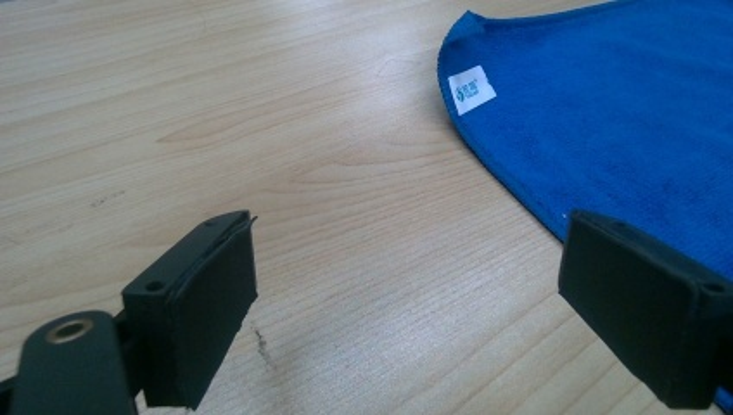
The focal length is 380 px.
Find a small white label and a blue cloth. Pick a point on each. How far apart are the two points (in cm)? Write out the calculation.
Small white label: pixel (472, 90), depth ≈ 20.7 cm
Blue cloth: pixel (599, 134), depth ≈ 20.2 cm
Gap across the image ≈ 7.2 cm
Depth gap = 20.7 − 20.2 = 0.5 cm
Straight-line distance = √(gap across the image² + depth gap²) = √(7.2² + 0.5²) = 7.2 cm
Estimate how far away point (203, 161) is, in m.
0.18
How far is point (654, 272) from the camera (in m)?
0.07
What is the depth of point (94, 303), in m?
0.14
